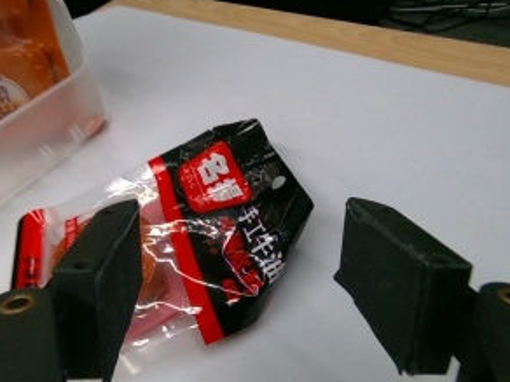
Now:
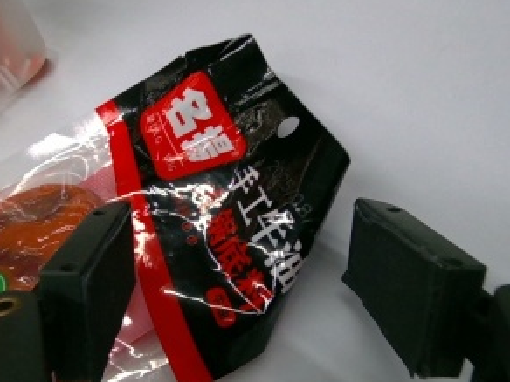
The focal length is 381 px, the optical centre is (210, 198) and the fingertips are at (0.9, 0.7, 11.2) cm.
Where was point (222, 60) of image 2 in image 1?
[238, 135]
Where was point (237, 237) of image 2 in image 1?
[242, 250]
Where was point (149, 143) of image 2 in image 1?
[185, 188]
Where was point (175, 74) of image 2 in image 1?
[205, 141]
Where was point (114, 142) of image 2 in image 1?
[160, 185]
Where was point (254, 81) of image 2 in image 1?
[258, 150]
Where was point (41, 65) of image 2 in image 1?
[100, 124]
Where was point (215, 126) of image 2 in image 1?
[231, 178]
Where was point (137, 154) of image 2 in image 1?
[176, 194]
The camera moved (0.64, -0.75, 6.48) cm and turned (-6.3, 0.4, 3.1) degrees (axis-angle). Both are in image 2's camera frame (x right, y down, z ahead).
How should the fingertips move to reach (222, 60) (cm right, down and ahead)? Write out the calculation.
Same point in image 1: (238, 135)
Lens distortion: small
Without the rotation = (238, 135) rotated by (6.3, -0.4, -3.1) degrees = (231, 90)
Parallax in y = 90 - 60 = 30 px
Pixels from centre = 90 - 198 = -108 px
Depth = (focal length * move down - pixels from centre * move ahead) / parallax = (381 * (-0.75) - (-108) * 6.48) / 30 = (-285.75 - (-699.84)) / 30 = 414.09 / 30 = 13.8 cm
Right of the camera = (x - centre x) * depth / focal length = (222 - 210) * 13.8 / 381 = 0.4 cm
Down from the camera = (y - centre y) * depth / focal length = (60 - 198) * 13.8 / 381 = -5.0 cm
Offset = (right, down, depth) - fingertips = (0.4, -5.0, 13.8) - (0.9, 0.7, 11.2) = (-0.5, -5.7, 2.6) cm
Would the fingertips close on that exact spot? no
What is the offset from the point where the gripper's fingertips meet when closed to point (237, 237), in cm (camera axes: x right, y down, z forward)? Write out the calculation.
Same point in image 1: (242, 250)
Lens distortion: small
Without the rotation = (242, 250) rotated by (6.3, -0.4, -3.1) degrees = (241, 206)
Parallax in y = 206 - 237 = -31 px
Pixels from centre = 206 - 198 = 8 px
Depth = (focal length * move down - pixels from centre * move ahead) / parallax = (381 * (-0.75) - 8 * 6.48) / (-31) = (-285.75 - 51.84) / (-31) = -337.59 / (-31) = 10.9 cm
Right of the camera = (x - centre x) * depth / focal length = (237 - 210) * 10.9 / 381 = 0.8 cm
Down from the camera = (y - centre y) * depth / focal length = (237 - 198) * 10.9 / 381 = 1.1 cm
Offset = (right, down, depth) - fingertips = (0.8, 1.1, 10.9) - (0.9, 0.7, 11.2) = (-0.1, 0.4, -0.3) cm
Would the fingertips close on that exact spot? yes
